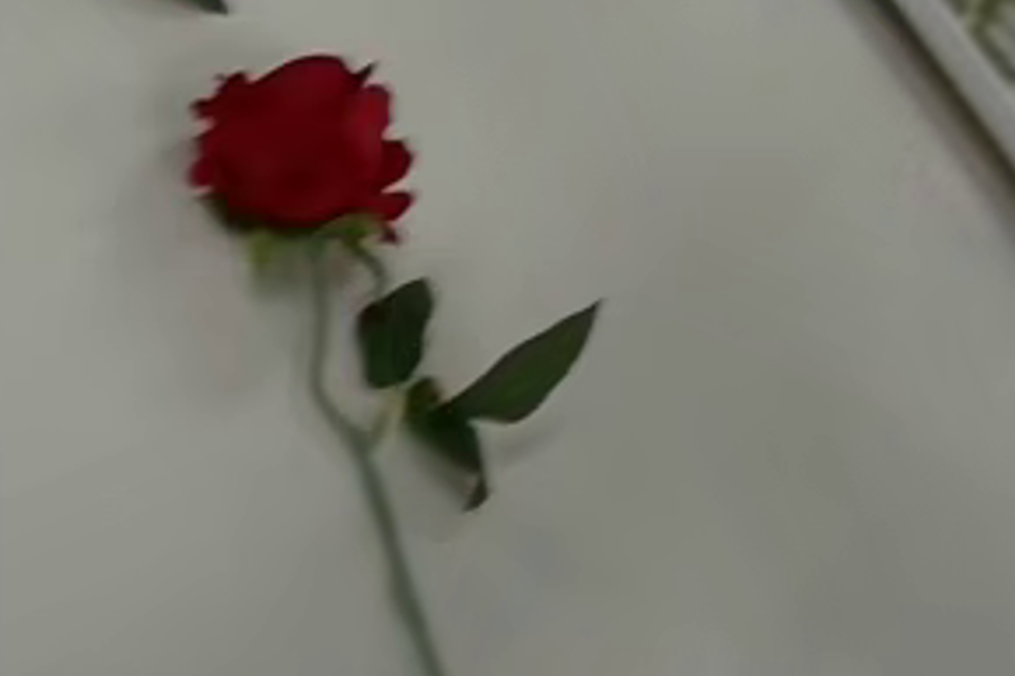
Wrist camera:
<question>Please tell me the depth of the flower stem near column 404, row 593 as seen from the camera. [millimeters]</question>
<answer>Depth: 492 millimeters.</answer>
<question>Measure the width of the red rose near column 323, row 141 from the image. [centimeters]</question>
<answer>About 8 centimeters, judging by the image.</answer>
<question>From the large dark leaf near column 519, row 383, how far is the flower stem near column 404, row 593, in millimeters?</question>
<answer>Estimated: 87 millimeters.</answer>
